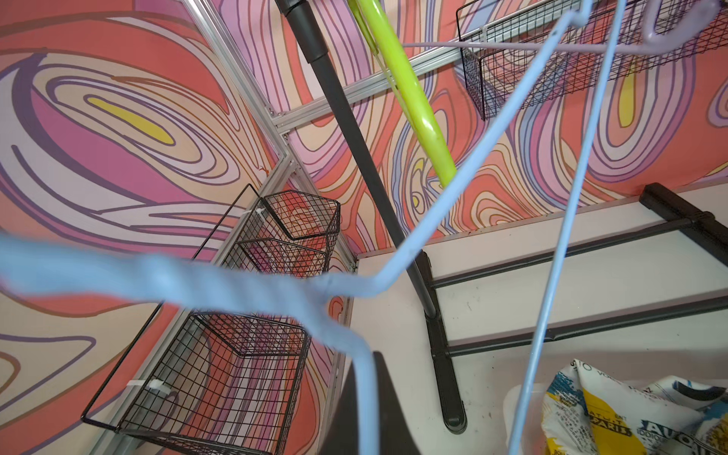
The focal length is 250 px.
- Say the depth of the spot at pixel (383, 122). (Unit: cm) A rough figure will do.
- 60 cm
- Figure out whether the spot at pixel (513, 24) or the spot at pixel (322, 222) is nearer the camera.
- the spot at pixel (513, 24)
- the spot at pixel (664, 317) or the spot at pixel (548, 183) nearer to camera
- the spot at pixel (664, 317)
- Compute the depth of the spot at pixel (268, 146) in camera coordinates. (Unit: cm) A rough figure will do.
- 61 cm
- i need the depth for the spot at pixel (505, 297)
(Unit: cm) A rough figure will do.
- 57 cm
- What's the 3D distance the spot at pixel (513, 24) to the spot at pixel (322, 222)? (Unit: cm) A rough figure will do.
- 60 cm
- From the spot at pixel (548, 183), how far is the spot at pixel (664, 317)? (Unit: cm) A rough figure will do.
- 33 cm
